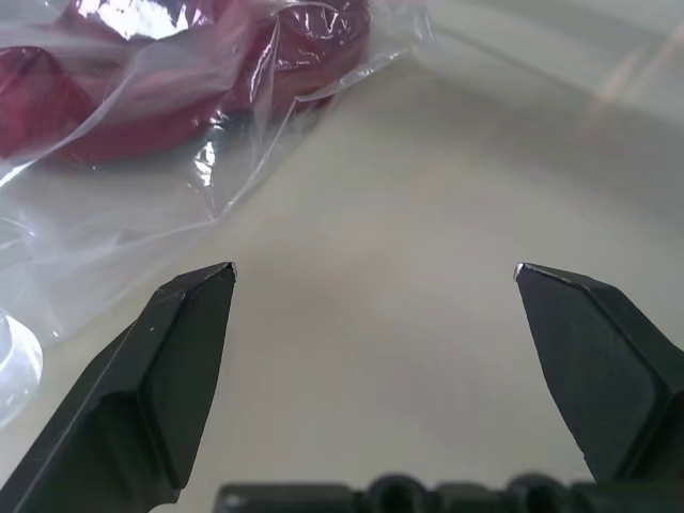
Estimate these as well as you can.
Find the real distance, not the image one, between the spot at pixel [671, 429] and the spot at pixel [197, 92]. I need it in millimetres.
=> 187 millimetres
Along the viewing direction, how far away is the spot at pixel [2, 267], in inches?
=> 5.7 inches
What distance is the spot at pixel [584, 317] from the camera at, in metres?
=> 0.077 metres
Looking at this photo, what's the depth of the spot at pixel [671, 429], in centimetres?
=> 6.0 centimetres
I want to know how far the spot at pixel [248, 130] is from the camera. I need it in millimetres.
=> 201 millimetres
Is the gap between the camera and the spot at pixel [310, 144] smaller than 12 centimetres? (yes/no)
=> no
